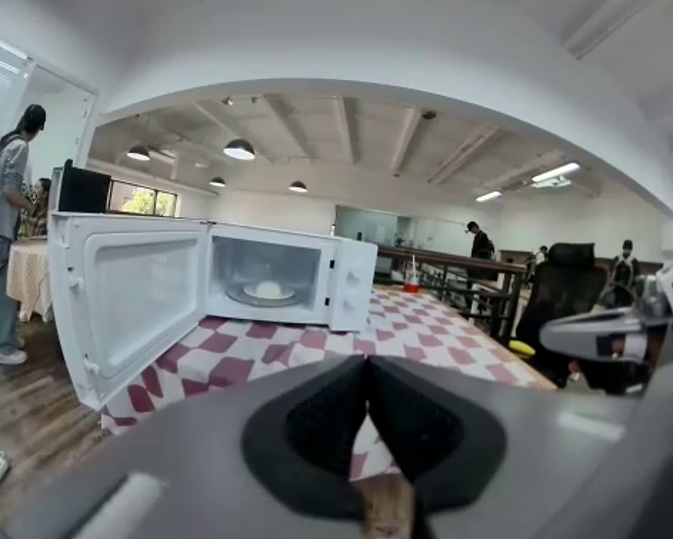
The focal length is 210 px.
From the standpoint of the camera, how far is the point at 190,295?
1.534ft

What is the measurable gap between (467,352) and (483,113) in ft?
5.91

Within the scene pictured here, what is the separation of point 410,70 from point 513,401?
1.94 m

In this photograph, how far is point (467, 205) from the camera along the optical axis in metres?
4.79

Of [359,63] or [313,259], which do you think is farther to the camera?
[359,63]

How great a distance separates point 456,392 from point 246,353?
0.46m

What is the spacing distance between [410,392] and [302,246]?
0.50m

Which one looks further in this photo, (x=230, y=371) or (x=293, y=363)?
(x=293, y=363)

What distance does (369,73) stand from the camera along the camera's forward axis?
119.8cm

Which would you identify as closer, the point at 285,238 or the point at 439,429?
the point at 439,429

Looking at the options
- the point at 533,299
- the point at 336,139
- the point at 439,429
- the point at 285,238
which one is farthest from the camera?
the point at 336,139

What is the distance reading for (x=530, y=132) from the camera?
1.18 meters

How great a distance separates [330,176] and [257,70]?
385.4cm

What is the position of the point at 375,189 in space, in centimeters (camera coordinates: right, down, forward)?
(92.9, -196.0, 496.8)

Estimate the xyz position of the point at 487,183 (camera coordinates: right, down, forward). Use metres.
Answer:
(3.779, -2.110, 4.357)

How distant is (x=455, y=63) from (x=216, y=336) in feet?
7.34

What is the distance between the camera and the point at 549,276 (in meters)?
1.04

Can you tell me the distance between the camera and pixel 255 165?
5.12m

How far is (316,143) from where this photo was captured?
4.90 metres

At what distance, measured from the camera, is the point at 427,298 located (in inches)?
41.88

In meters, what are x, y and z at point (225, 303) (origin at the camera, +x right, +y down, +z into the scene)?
(-0.301, 0.096, 0.558)

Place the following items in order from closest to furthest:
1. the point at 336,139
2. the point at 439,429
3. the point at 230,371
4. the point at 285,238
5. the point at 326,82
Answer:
1. the point at 439,429
2. the point at 230,371
3. the point at 285,238
4. the point at 326,82
5. the point at 336,139

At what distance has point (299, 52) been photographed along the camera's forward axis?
1.23 metres
